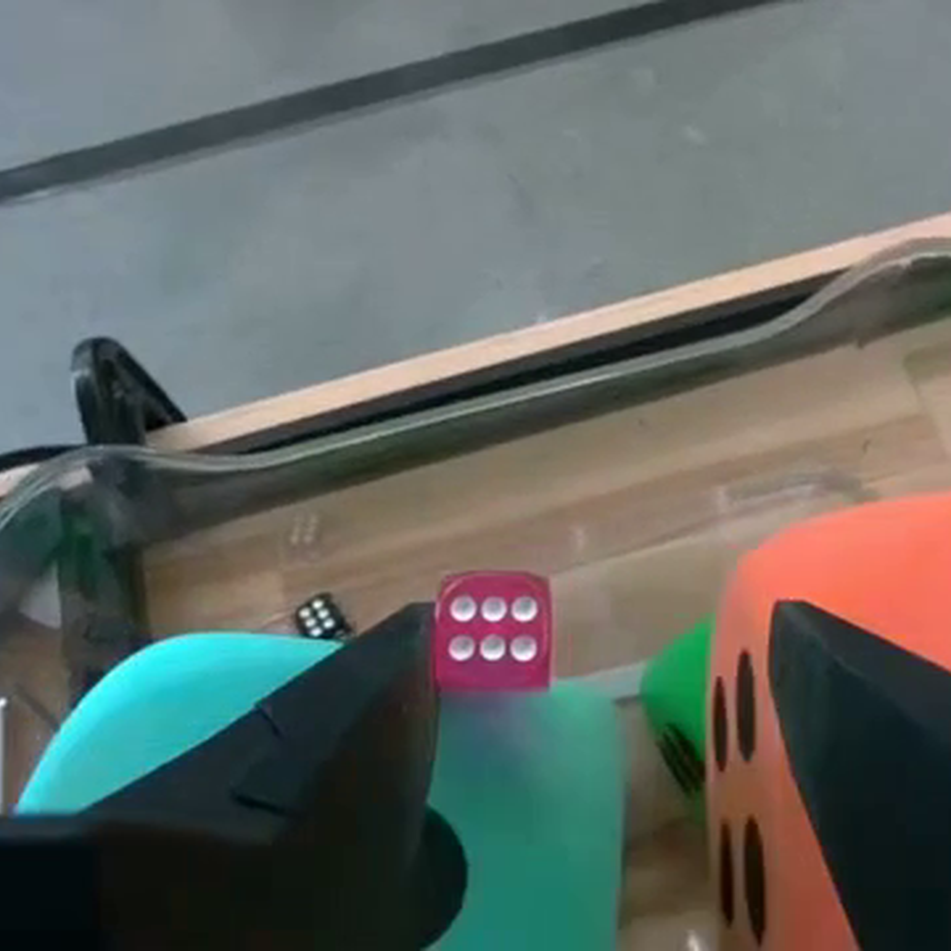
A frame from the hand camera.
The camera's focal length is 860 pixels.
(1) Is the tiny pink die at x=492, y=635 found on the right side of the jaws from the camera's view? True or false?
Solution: false
